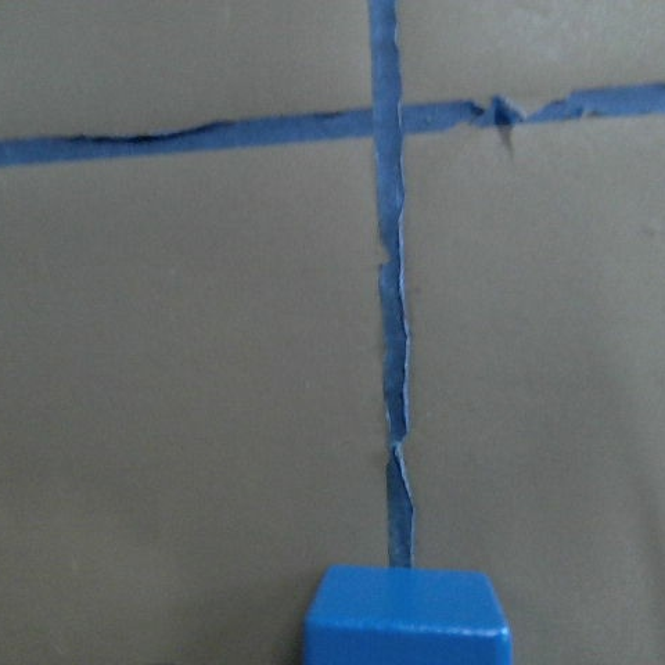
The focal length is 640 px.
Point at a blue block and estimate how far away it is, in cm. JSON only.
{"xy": [373, 615], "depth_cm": 15.8}
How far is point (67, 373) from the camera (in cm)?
22.1
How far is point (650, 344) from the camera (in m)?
0.197
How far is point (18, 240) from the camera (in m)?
0.227
